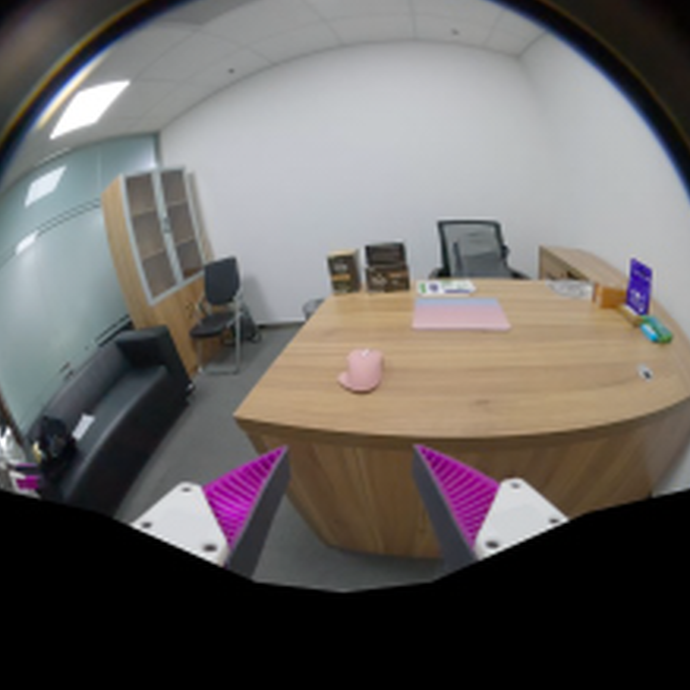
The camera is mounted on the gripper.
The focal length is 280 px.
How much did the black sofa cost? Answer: Can't tell from the photo.
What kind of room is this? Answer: It looks like an office with white walls and a grey floor.
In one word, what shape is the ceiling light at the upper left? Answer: Rectangular
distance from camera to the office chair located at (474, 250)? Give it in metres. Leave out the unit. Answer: 1.40
